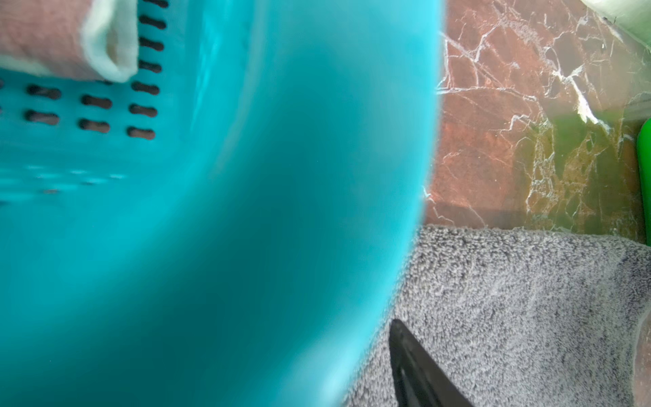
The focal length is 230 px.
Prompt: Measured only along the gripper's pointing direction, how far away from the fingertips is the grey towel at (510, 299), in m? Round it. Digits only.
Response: 0.07

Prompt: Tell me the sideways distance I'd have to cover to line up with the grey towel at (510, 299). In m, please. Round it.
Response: 0.15 right

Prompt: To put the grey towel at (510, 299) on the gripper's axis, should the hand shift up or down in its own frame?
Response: down

